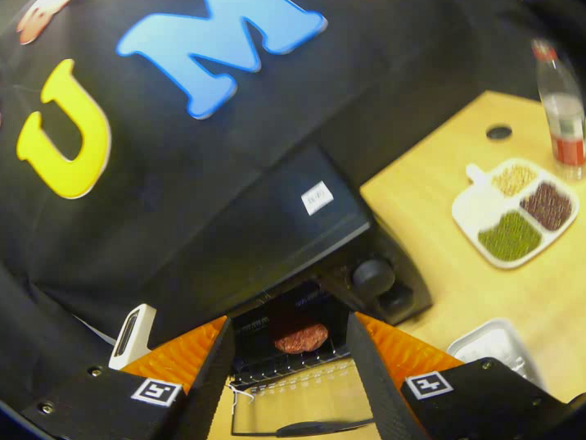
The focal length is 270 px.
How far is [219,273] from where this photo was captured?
0.282 m

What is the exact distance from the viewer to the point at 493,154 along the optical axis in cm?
33.7

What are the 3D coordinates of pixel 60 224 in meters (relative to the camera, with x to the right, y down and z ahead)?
(-0.598, 0.019, 0.476)

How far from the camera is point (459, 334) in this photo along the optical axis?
226 millimetres

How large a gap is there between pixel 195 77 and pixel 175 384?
0.494m

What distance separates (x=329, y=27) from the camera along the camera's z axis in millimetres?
347

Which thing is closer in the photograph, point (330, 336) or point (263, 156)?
point (330, 336)

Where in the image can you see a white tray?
(495, 345)

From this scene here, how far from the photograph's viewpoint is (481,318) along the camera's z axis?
0.719ft

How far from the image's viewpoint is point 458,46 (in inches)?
14.01

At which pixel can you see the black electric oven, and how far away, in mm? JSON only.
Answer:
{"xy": [257, 238], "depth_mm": 278}

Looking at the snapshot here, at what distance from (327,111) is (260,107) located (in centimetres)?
12.4

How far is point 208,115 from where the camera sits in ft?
1.402

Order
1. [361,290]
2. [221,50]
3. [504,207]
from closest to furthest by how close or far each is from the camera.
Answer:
1. [361,290]
2. [504,207]
3. [221,50]

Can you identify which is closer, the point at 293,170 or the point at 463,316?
the point at 463,316

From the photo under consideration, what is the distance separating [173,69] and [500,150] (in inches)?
23.78

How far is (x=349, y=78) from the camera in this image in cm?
40.8

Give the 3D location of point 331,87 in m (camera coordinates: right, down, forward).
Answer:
(0.073, -0.273, 0.417)

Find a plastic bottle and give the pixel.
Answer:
(561, 115)

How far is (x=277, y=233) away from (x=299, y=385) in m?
0.261
